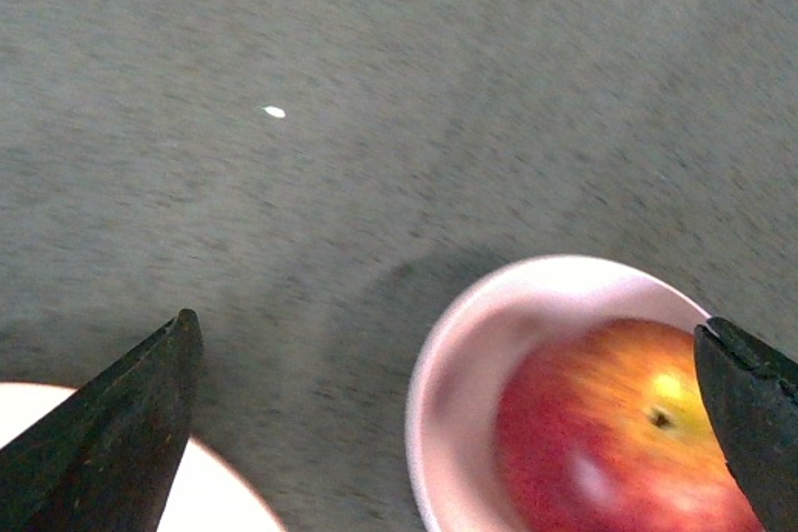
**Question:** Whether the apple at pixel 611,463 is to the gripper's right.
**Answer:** yes

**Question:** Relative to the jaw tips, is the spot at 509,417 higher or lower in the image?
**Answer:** The spot at 509,417 is lower in the image.

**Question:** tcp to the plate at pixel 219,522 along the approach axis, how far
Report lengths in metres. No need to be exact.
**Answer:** 0.03 m or so.

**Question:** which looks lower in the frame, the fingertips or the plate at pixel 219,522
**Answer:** The plate at pixel 219,522 is lower in the frame.

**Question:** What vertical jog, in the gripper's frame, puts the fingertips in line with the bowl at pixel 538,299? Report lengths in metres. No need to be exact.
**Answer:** The up/down move of the end effector in its own frame that lines it up with the bowl at pixel 538,299 is 0.07 m down.

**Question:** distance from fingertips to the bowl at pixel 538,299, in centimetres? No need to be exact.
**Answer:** Roughly 14 cm.

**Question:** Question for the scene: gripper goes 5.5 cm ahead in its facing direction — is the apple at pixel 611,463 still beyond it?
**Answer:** no

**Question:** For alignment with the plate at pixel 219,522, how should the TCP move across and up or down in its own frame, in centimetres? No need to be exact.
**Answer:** To line the gripper up with the plate at pixel 219,522 in its own frame, it should move 6 cm left and 11 cm down.

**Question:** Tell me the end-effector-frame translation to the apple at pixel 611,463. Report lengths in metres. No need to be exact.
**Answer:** The gripper should go 0.05 m right, 0.07 m down and 0.03 m forward.

